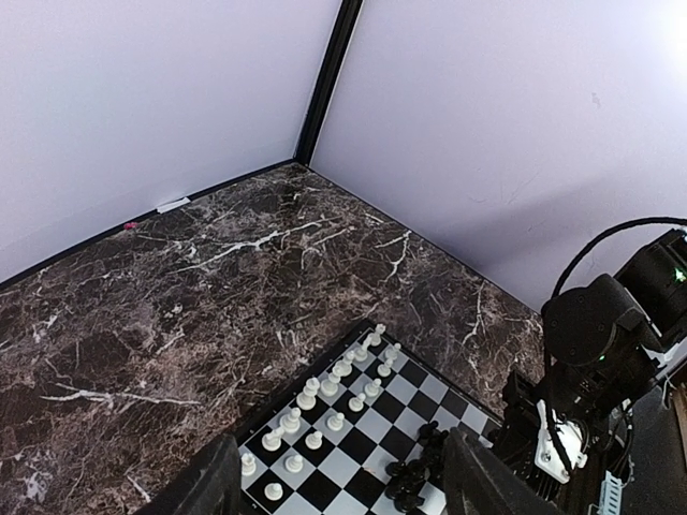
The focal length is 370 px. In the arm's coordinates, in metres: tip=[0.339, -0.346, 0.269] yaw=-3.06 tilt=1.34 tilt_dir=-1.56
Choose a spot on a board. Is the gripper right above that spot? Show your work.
Board: at (341, 480)
Going straight down, the gripper lands: below the image
Gap right in the image ≈ 0.074 m
Gap up in the image ≈ 0.072 m
Image right, in the arm's axes = (cos(yaw), sin(yaw)) = (cos(-3.06), sin(-3.06)) = (-0.997, -0.082)
Image up, in the arm's axes = (-sin(yaw), cos(yaw)) = (0.082, -0.997)
Move = gap right · image right + gap up · image up = 0.074 · (-0.997, -0.082) + 0.072 · (0.082, -0.997) = (-0.068, -0.078) m
Target = tip + move = (0.339, -0.346) + (-0.068, -0.078) = (0.271, -0.424) m
Length of the move = √((-0.068)² + (-0.078)²) = 0.103 m
Lined up (within 0.02 m)? 0.103 ≥ 0.02, so no
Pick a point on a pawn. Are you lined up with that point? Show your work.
Pawn: at (356, 402)
Going straight down, the gripper lands: below the image
Gap right in the image ≈ 0.087 m
Gap up in the image ≈ 0.154 m
Image right, in the arm's axes = (cos(yaw), sin(yaw)) = (cos(-3.06), sin(-3.06)) = (-0.997, -0.082)
Image up, in the arm's axes = (-sin(yaw), cos(yaw)) = (0.082, -0.997)
Move = gap right · image right + gap up · image up = 0.087 · (-0.997, -0.082) + 0.154 · (0.082, -0.997) = (-0.074, -0.161) m
Target = tip + move = (0.339, -0.346) + (-0.074, -0.161) = (0.265, -0.507) m
Length of the move = √((-0.074)² + (-0.161)²) = 0.177 m
Lined up (within 0.02 m)? 0.177 ≥ 0.02, so no
